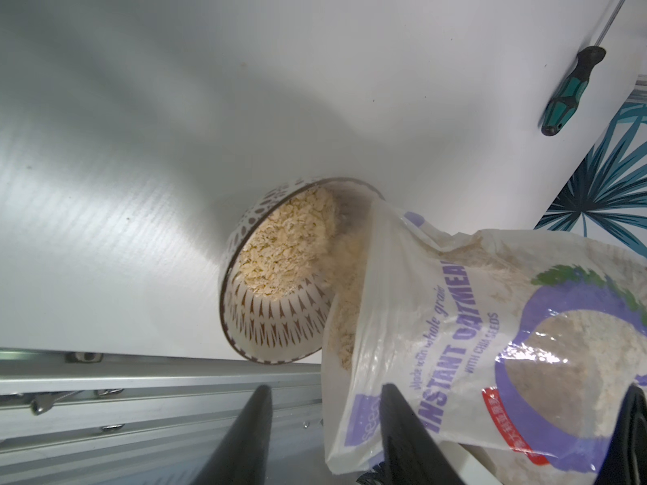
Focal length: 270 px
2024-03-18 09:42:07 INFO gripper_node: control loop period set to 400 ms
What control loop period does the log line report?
400 ms

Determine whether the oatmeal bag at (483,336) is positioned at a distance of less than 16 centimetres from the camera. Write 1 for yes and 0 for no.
1

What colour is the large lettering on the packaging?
The large lettering is purple.

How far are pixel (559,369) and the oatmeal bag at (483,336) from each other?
4.1 centimetres

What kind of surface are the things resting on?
They are on a smooth, plain white tabletop.

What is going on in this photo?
A plastic bag is tipped over a patterned bowl, with pale flakes pouring out into it. Dark gripper fingers show at the bottom edge, and a screwdriver lies near the top right corner.

